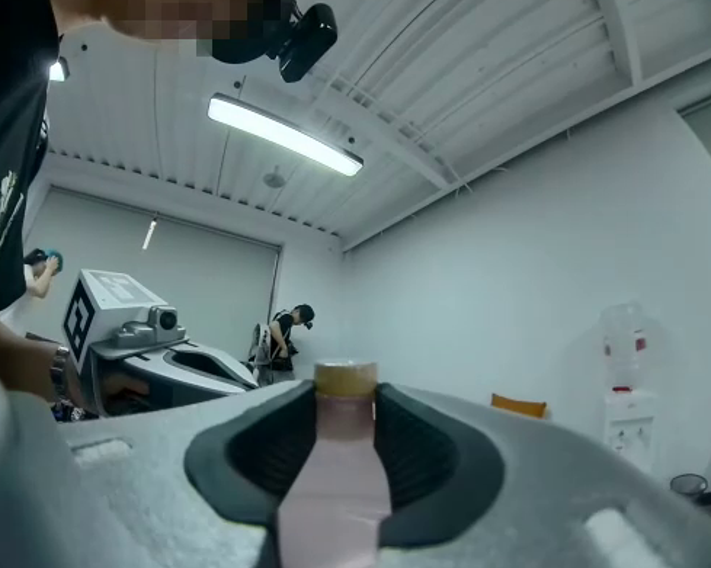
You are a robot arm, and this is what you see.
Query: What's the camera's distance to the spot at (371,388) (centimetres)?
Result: About 10.4 cm.
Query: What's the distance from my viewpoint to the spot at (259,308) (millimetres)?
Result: It's about 2917 mm away.
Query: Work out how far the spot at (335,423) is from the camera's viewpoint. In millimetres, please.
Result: Maybe 100 mm.
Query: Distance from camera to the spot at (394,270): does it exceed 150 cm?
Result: Yep.
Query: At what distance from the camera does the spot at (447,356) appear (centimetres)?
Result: Approximately 198.7 cm.
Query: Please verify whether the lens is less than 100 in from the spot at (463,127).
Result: Yep.
